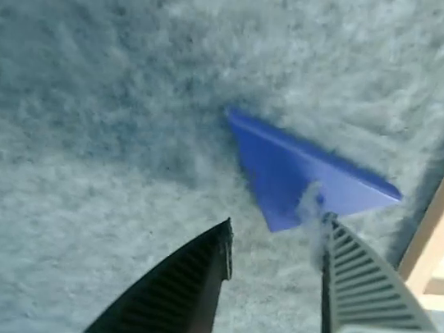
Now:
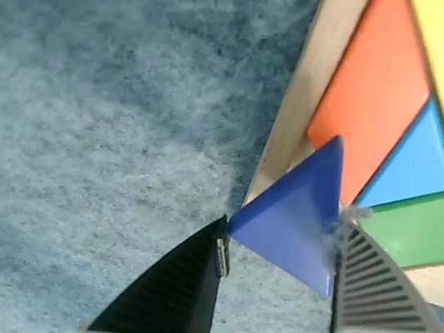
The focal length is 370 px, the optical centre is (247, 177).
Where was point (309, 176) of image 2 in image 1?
moved
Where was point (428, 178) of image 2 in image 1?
out of view
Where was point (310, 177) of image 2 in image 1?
moved
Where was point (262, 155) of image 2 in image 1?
[425, 222]
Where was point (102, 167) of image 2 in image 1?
[255, 264]
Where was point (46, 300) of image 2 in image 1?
out of view
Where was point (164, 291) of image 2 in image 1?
on the gripper
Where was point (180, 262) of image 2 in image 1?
on the gripper
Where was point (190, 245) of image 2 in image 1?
on the gripper
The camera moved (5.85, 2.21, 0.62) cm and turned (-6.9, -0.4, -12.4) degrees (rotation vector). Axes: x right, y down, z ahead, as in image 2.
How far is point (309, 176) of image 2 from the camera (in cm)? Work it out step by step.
Same point in image 1: it moved, so can't triangulate
Depth by eye: about 9.9 cm
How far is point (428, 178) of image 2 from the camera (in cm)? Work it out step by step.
Same point in image 1: out of view, so can't triangulate
Depth by eye: about 11.8 cm
